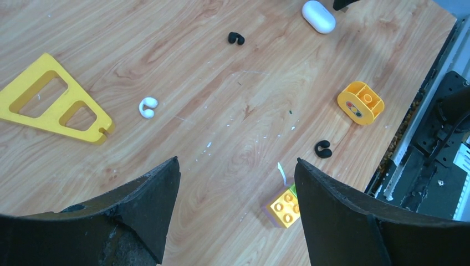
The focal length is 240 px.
Input: In a mirrored, selfie-style preview of this shot, which way from the white earbud seen at (x=147, y=107) is the black earbud seen at (x=236, y=38): left or right?
Output: Left
Input: A vertical line starts at the photo's centre and slides sideways. To reach a side edge without ever crossing the white earbud seen at (x=147, y=107), which way should it slide, left or right?
Output: Right
